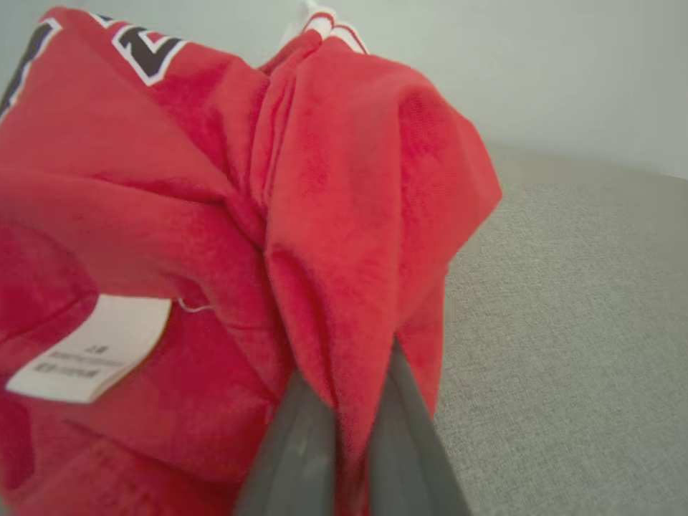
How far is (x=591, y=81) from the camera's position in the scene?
0.435 meters

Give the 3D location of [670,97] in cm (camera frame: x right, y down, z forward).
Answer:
(45.4, -22.6, 45.3)

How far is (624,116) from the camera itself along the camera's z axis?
1.546ft

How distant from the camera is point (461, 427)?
13.6 cm

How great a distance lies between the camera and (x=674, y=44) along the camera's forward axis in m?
0.401

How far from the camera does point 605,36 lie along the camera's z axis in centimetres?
39.3

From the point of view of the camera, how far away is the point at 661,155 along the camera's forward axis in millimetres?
522

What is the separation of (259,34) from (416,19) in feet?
0.523

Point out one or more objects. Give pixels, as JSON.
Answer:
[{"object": "red shirt", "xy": [193, 214]}]

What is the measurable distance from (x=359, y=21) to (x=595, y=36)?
280 millimetres

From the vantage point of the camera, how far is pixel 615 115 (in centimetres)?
47.1

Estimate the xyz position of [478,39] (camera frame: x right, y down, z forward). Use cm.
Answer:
(14.9, -24.3, 38.9)

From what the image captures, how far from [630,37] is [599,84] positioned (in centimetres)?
5.8

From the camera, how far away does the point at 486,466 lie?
0.129 meters
